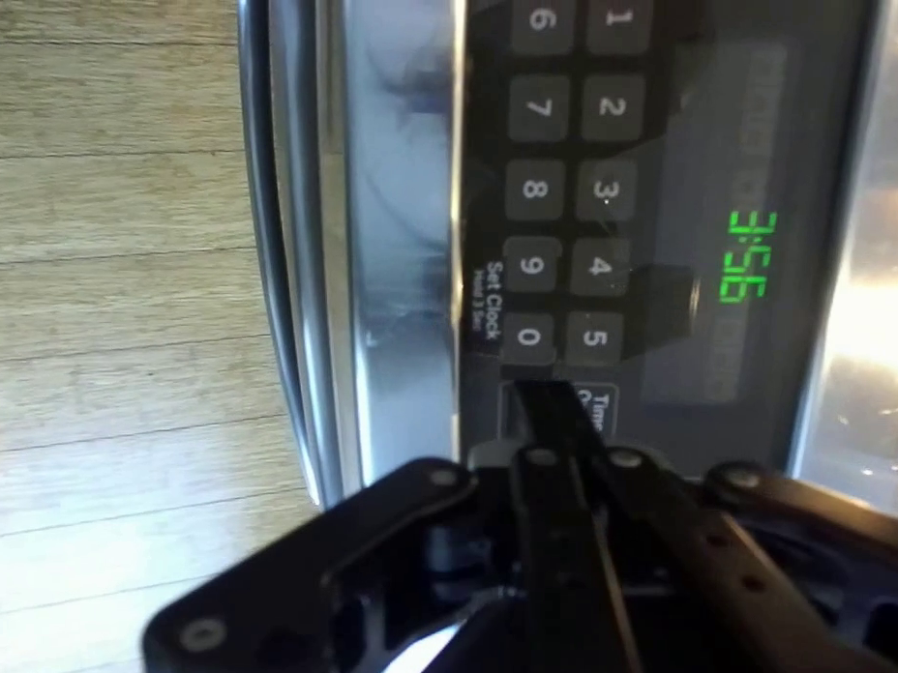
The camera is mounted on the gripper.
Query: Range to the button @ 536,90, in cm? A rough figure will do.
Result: ~17 cm
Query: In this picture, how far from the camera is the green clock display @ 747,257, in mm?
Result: ~179 mm
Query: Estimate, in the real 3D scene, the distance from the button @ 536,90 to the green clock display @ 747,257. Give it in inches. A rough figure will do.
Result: ~3 in
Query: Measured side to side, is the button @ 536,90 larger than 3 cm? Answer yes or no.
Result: no
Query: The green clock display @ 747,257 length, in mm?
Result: ~23 mm
